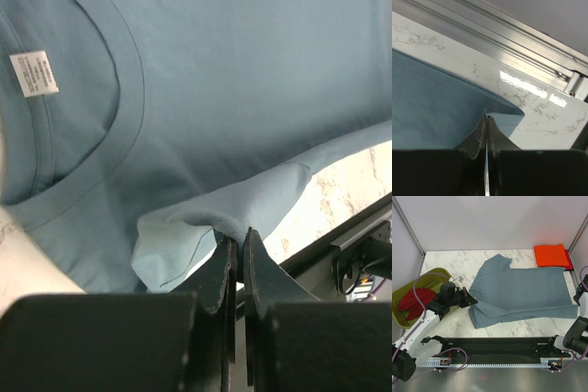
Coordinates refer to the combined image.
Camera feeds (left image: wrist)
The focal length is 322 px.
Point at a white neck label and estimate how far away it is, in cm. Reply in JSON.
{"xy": [34, 73], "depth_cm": 20.9}
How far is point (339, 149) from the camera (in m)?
0.467
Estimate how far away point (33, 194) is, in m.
0.222
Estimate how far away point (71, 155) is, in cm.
23.5
